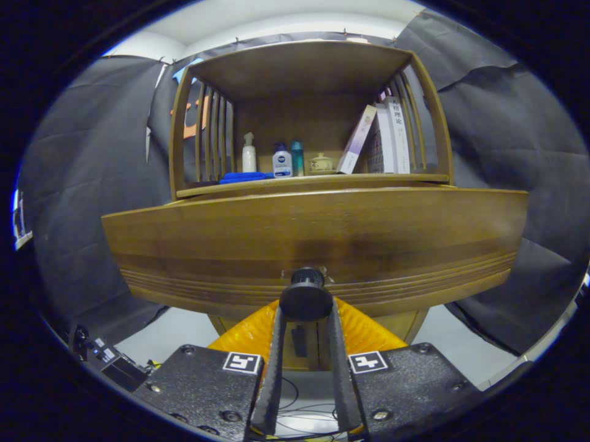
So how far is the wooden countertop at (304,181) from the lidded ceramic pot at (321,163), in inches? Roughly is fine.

~11 inches

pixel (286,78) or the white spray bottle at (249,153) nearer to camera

Should be pixel (286,78).

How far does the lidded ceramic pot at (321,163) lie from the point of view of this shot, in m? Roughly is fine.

The lidded ceramic pot at (321,163) sits about 0.56 meters away.

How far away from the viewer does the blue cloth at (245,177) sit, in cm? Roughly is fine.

Somewhere near 53 centimeters.

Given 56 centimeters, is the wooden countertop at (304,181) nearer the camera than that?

Yes

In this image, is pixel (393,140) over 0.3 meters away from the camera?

Yes

